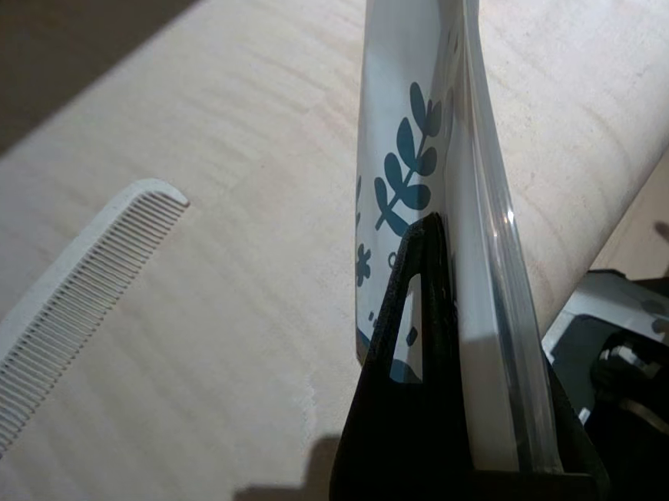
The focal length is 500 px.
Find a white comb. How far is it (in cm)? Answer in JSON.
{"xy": [61, 319], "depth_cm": 17.0}
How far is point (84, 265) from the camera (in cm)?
17.6
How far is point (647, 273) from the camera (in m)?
1.008
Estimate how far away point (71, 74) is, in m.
0.205
